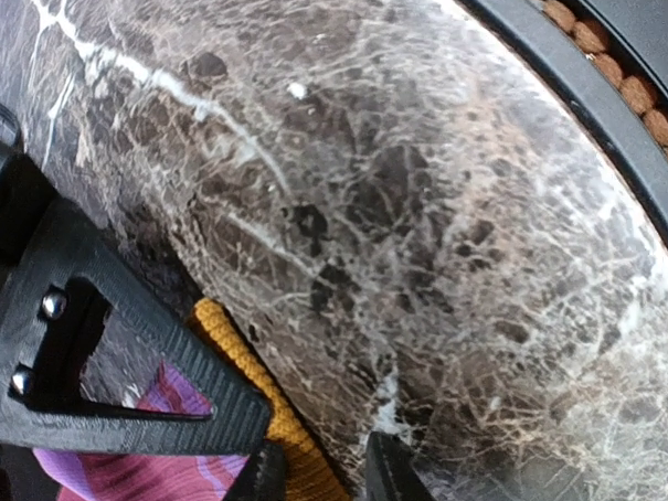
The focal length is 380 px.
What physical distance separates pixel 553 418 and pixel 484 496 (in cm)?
3.1

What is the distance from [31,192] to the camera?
0.213 ft

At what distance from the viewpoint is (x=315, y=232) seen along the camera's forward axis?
9.1cm

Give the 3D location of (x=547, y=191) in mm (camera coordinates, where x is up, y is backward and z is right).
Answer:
(12, -67, 43)

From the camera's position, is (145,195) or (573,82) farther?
(145,195)

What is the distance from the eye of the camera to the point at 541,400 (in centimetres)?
7.4

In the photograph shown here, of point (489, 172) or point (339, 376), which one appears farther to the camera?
point (339, 376)

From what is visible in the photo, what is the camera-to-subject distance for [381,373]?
90 mm

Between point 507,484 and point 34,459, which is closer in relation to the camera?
point 507,484

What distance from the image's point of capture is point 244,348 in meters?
0.103

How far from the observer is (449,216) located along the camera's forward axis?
7.7 centimetres

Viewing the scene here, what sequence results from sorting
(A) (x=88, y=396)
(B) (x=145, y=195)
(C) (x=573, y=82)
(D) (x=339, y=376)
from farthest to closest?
(A) (x=88, y=396), (B) (x=145, y=195), (D) (x=339, y=376), (C) (x=573, y=82)

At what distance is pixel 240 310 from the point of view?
0.348 feet

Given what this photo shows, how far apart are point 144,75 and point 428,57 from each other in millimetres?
94

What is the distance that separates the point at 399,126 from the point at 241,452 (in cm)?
9.0

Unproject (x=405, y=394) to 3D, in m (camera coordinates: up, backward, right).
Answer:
(-0.036, -0.088, 0.018)

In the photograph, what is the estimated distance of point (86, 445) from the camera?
0.226ft

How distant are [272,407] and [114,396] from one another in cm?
11.1

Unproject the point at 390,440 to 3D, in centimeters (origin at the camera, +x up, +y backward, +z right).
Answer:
(-4.7, -8.6, 1.4)

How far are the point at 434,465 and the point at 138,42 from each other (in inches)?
6.46

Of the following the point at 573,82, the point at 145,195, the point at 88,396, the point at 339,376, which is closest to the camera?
the point at 573,82

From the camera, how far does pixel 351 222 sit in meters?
0.087

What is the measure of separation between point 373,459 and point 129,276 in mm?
72
